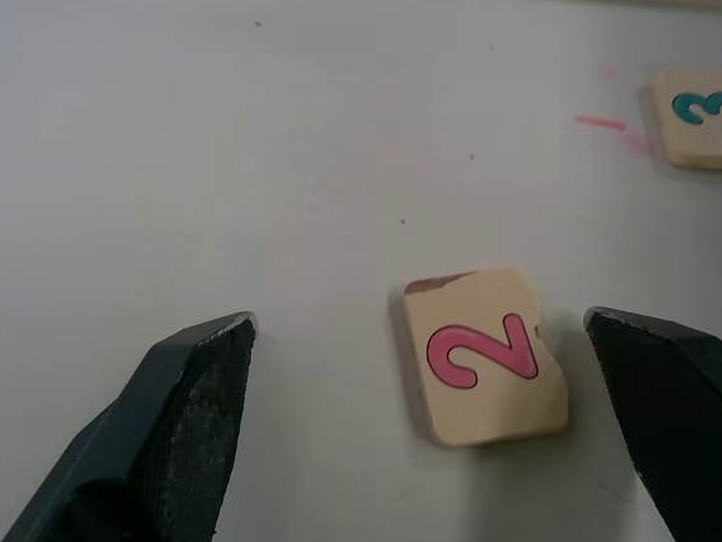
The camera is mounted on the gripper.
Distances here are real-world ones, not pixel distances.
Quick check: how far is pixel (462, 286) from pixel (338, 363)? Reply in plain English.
Going straight from pixel (462, 286) to pixel (338, 363) covers 0.032 m.
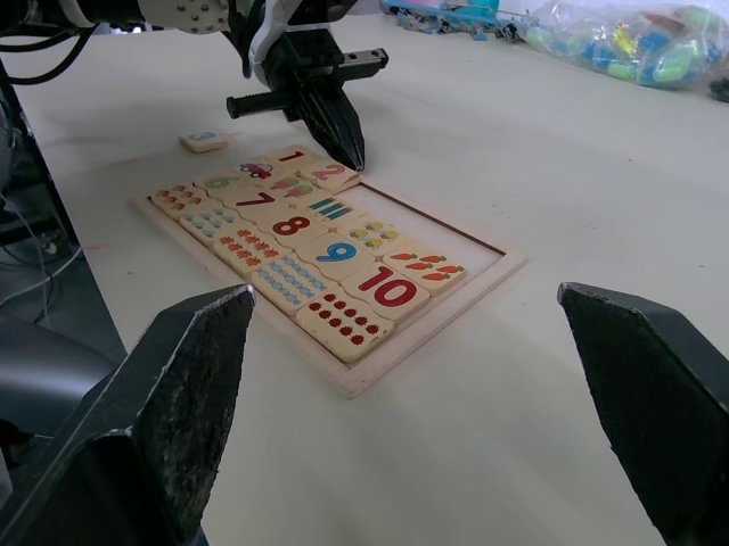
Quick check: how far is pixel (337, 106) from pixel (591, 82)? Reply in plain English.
Going straight from pixel (337, 106) to pixel (591, 82) covers 0.396 m.
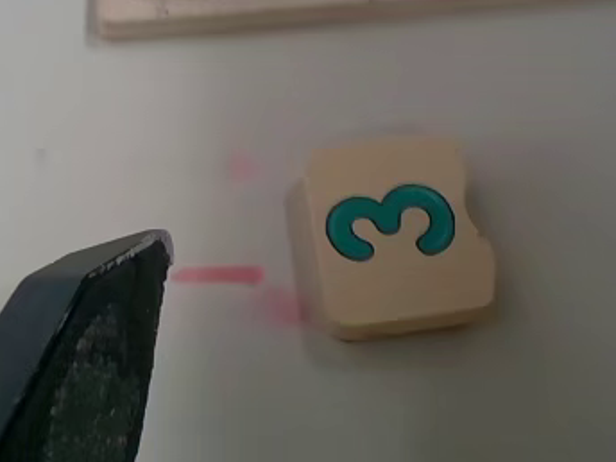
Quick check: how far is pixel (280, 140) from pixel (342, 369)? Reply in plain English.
Going straight from pixel (280, 140) to pixel (342, 369) covers 0.048 m.
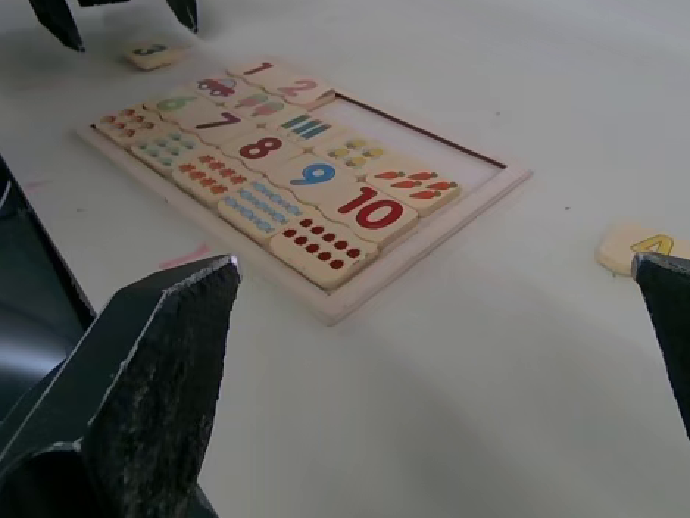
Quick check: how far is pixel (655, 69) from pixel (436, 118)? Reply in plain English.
Going straight from pixel (655, 69) to pixel (436, 118) covers 0.161 m.
